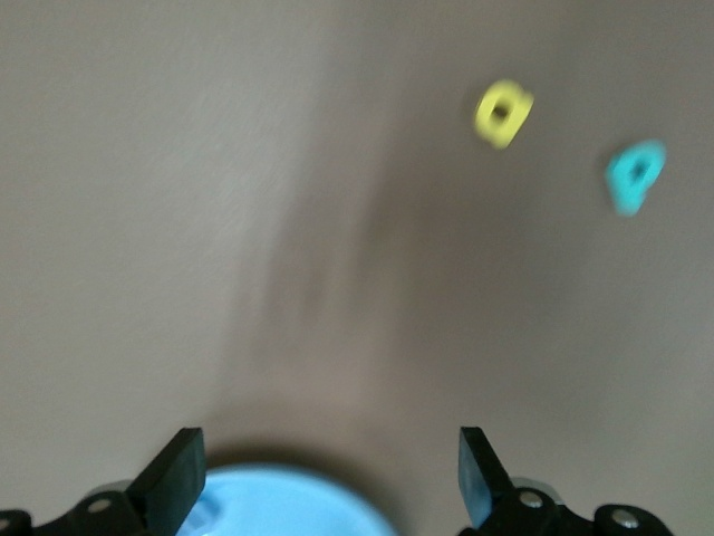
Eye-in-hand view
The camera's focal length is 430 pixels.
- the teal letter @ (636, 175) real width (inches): 1
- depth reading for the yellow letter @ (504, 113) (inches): 9
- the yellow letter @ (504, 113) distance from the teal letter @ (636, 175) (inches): 3
